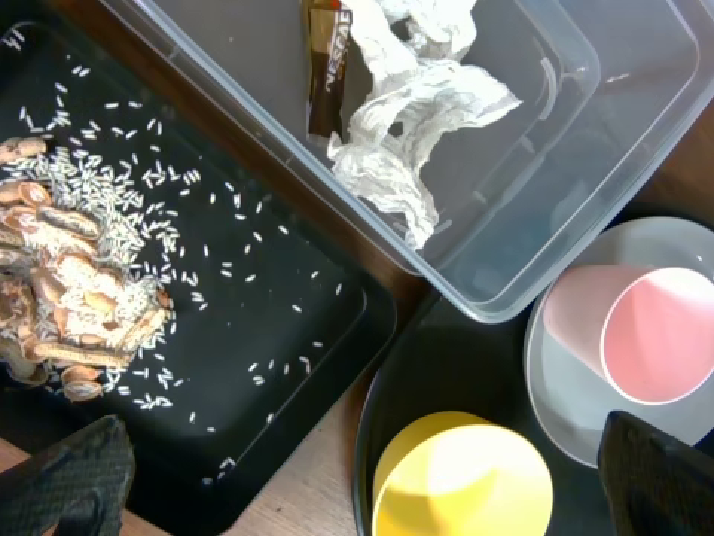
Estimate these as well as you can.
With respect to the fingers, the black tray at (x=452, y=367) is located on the right.
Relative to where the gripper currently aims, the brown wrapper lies 2.4 centimetres left and 6.8 centimetres up.
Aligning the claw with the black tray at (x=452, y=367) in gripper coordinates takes 5.6 centimetres right and 13.5 centimetres down.
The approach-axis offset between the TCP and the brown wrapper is 20.7 centimetres.
